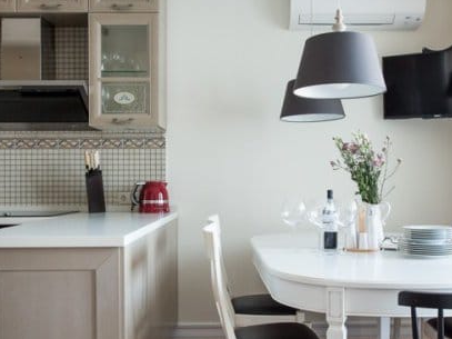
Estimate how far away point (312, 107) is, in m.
3.012
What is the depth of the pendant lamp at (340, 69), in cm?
205.9
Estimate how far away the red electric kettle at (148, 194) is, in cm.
331.4
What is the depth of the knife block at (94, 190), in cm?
339.8
